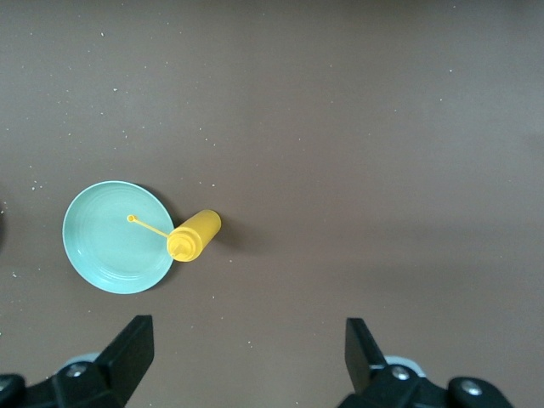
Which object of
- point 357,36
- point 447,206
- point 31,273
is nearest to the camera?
point 357,36

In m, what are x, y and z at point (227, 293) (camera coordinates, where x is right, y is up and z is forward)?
(-0.084, -0.158, 0.590)

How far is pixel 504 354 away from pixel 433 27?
571 millimetres

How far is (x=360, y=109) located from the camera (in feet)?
1.740

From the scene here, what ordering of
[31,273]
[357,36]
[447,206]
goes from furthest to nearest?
[31,273] > [447,206] > [357,36]

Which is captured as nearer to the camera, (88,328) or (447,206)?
(447,206)

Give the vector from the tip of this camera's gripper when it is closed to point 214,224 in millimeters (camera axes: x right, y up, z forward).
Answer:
(-84, 29, 361)

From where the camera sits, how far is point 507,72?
51.2cm

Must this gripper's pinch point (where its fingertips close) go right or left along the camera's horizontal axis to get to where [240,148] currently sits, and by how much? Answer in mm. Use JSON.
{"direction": "left", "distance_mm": 46}

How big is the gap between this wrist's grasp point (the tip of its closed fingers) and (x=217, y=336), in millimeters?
486

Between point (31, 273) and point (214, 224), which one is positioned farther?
point (31, 273)

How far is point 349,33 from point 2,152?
62.2cm

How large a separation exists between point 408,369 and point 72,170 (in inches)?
24.40

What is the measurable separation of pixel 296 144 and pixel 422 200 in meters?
0.231

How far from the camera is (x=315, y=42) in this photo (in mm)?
518

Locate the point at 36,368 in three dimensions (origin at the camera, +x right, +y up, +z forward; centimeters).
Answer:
(-46.1, -31.7, 63.3)

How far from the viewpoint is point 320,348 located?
0.598 meters

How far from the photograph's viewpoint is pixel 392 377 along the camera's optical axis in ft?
0.333

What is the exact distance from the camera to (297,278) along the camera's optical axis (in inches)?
22.77

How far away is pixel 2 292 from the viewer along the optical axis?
2.008 feet

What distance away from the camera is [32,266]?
1.972 ft

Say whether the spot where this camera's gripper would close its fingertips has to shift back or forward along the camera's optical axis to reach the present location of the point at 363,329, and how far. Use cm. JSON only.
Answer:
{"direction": "back", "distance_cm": 3.1}

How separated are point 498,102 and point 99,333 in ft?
2.642

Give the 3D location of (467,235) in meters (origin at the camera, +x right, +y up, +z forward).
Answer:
(0.327, -0.050, 0.553)

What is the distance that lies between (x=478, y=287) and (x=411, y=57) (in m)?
0.405

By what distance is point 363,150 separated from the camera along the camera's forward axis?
0.540m

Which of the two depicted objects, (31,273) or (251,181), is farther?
(31,273)
